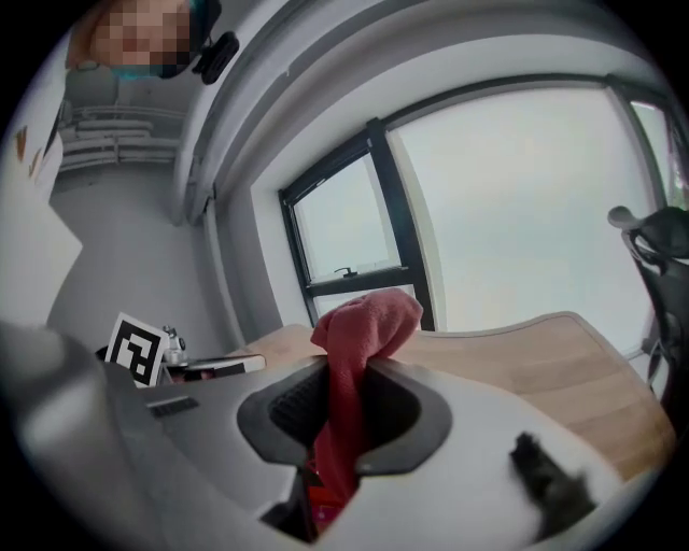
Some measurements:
[INFO] the spot at (364, 185) range from camera: 94.2 cm
[INFO] the spot at (294, 171) range from camera: 106.7 cm
[INFO] camera-to-spot at (314, 277) distance: 135.4 cm
[INFO] the spot at (441, 173) z distance from camera: 69.0 cm
[INFO] the spot at (297, 219) depth from viewpoint: 131.5 cm
[INFO] closer one (the spot at (254, 305), the spot at (375, 257)): the spot at (375, 257)
[INFO] 3D distance between the spot at (364, 185) and the spot at (254, 305): 136.9 cm
